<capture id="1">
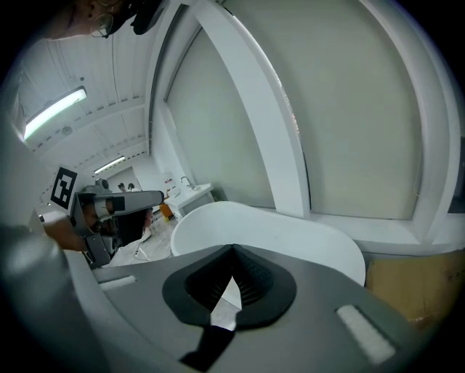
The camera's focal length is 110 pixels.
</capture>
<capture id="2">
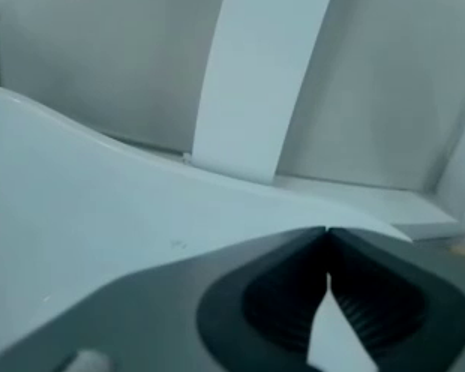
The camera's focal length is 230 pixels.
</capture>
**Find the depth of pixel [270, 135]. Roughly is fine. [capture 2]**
51 centimetres.

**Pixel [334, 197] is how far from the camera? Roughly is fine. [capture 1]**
60 centimetres.

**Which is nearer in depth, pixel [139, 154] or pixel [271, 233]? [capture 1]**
Pixel [271, 233].

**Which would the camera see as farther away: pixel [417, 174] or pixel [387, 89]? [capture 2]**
Pixel [417, 174].

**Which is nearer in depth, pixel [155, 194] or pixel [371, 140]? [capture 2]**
Pixel [155, 194].

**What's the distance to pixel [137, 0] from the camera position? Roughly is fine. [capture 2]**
49 centimetres.

